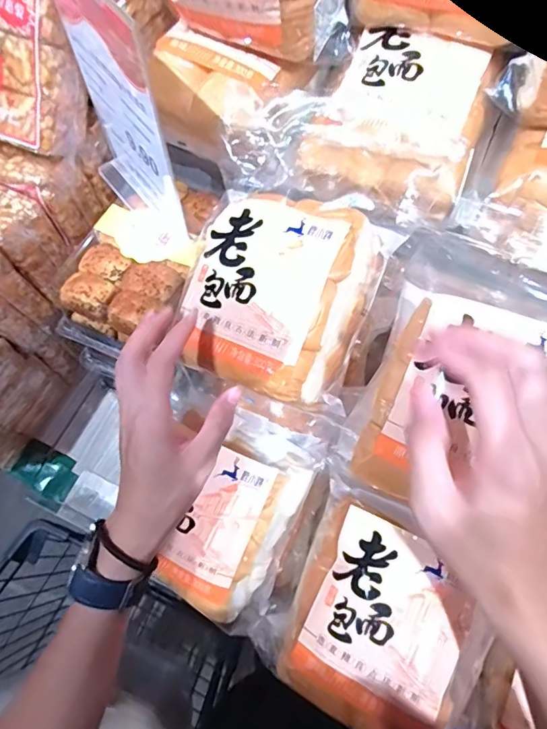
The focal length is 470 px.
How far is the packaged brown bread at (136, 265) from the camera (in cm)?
49.9
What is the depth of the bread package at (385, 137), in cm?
42.1
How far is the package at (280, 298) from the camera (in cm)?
40.9
